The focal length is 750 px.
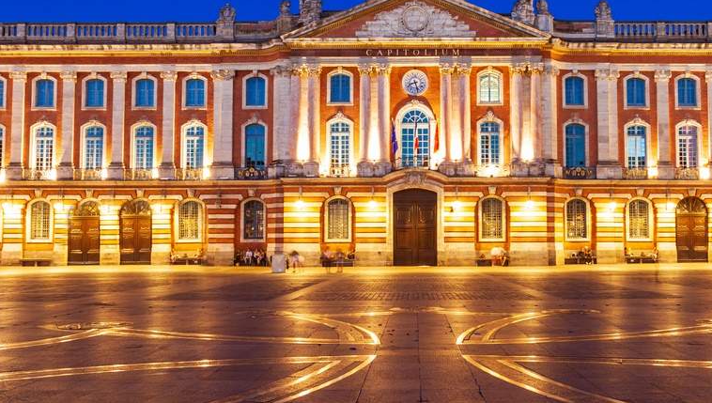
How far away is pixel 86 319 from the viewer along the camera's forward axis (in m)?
16.8

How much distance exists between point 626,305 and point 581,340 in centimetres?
700

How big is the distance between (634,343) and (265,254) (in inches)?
1358

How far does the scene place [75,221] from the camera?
47.2 meters

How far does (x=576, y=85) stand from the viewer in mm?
44414

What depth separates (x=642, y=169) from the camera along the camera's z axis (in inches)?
1730

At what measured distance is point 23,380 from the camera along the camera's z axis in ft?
31.5

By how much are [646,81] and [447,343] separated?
37.0 m

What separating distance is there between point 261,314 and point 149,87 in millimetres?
32806

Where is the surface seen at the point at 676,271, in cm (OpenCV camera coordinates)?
(1658, 358, 3741)

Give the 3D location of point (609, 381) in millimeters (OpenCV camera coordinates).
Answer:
(3077, 2185, 8836)

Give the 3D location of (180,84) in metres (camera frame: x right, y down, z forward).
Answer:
(-10.58, -7.17, 46.89)

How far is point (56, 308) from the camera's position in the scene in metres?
19.6

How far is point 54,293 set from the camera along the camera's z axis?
25.1 metres

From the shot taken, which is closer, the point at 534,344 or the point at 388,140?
the point at 534,344

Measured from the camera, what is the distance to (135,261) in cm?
4705

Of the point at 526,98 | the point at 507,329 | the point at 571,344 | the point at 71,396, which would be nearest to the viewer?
the point at 71,396

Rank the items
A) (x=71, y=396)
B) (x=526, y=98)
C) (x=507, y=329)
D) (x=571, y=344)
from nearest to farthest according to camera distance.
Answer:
(x=71, y=396)
(x=571, y=344)
(x=507, y=329)
(x=526, y=98)

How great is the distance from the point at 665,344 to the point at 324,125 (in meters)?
34.0

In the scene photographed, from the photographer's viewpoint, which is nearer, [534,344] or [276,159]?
[534,344]

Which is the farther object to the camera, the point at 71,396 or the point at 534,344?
the point at 534,344

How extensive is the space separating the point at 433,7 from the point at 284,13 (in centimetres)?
916

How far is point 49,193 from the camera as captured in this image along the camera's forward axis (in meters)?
47.0
